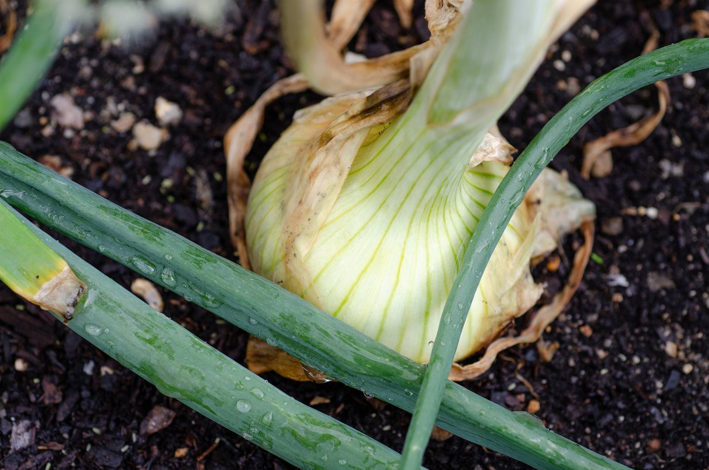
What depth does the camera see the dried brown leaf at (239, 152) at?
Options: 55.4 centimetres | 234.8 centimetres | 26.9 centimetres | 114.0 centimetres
26.9 centimetres
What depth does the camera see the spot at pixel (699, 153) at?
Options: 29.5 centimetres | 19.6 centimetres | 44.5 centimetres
29.5 centimetres
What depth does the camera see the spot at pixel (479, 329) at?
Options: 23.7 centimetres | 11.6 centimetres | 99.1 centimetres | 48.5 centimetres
23.7 centimetres
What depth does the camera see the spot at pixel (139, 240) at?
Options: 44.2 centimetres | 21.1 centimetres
21.1 centimetres
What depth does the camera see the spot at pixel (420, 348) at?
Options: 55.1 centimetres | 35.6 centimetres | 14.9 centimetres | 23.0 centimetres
23.0 centimetres
